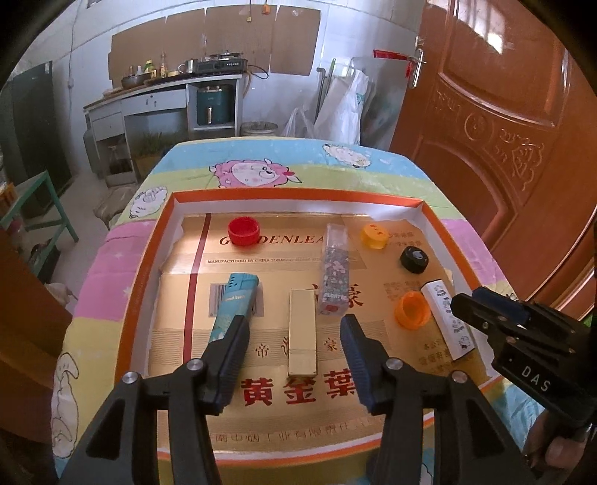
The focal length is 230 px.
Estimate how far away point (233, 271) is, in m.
0.184
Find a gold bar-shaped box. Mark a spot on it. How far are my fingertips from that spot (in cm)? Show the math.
Where the fingertips would meet: at (296, 320), depth ≈ 13.1 cm
Gold bar-shaped box: at (301, 334), depth ≈ 13.9 cm
Forward = object depth − fingertip depth = 13.9 − 13.1 = 0.8 cm
Right of the fingertips ≈ 0.4 cm
Down from the fingertips ≈ 1.2 cm
Straight-line distance = √(forward² + right² + down²) = √(0.8² + 0.4² + 1.2²) = 1.5 cm
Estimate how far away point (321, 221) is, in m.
0.243
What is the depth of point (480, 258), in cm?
25.5
